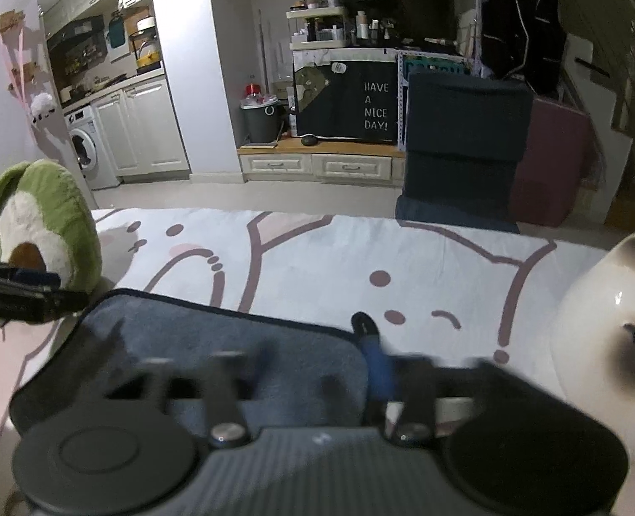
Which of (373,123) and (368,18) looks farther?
(373,123)

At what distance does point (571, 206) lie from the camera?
4.965ft

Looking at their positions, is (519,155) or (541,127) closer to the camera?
(519,155)

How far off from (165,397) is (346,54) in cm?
185.3

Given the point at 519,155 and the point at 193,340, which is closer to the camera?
the point at 193,340

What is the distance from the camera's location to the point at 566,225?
1530mm

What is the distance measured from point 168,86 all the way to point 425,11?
174.2cm

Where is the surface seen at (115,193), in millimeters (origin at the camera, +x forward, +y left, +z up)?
(2310, 1776, 581)

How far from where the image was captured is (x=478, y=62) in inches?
48.33

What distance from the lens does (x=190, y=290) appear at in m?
0.291

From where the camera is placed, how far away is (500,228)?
2.723 feet

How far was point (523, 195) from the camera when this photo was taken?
1423 millimetres

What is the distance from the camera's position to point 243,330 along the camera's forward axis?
0.245 meters

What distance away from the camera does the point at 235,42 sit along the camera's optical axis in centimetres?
162.2

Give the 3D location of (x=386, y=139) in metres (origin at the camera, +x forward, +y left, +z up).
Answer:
(1.760, -0.412, 0.712)

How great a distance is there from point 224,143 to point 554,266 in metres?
2.039

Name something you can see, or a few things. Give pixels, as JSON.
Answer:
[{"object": "white ceramic cat", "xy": [611, 350]}]

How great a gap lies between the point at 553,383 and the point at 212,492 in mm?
256
